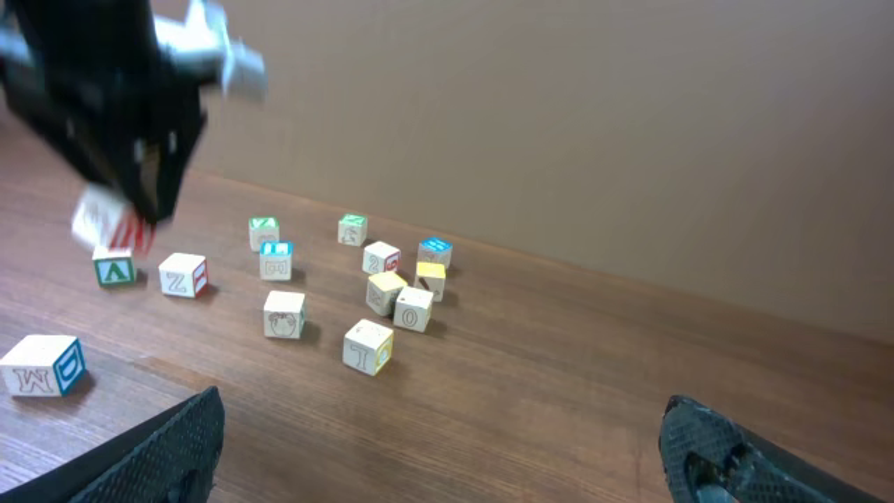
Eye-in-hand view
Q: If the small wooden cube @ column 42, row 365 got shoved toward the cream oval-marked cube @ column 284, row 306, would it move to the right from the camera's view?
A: Yes
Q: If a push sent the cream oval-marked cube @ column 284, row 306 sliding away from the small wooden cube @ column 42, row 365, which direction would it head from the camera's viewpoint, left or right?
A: Right
